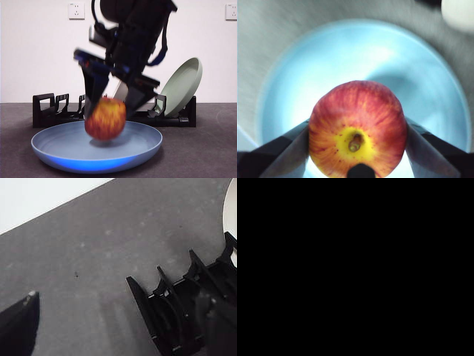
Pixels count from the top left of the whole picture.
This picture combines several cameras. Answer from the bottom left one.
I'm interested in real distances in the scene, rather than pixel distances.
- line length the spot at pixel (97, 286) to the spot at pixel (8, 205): 37.1 centimetres.
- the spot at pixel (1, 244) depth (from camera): 85.5 centimetres.
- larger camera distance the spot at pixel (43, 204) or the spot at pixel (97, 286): The spot at pixel (43, 204).
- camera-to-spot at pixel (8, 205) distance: 83.4 centimetres.
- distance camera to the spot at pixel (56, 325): 61.2 centimetres.
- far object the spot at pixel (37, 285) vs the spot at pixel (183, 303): The spot at pixel (37, 285).
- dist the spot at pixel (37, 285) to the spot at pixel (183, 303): 32.5 centimetres.
